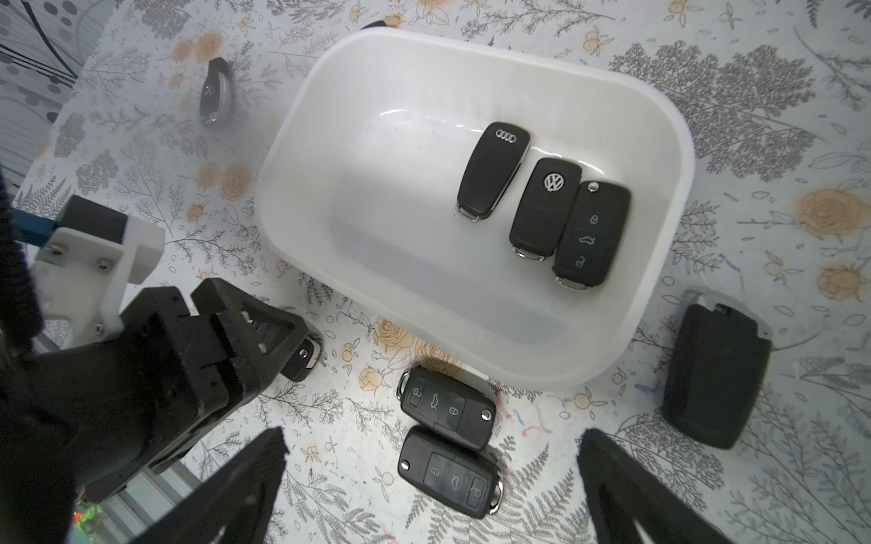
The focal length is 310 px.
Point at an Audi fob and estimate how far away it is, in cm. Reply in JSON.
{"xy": [503, 144], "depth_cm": 22.0}
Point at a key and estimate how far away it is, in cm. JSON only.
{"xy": [442, 469], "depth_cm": 19.7}
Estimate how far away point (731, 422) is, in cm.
16.3
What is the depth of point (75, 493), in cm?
11.6
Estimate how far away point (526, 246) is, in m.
0.206
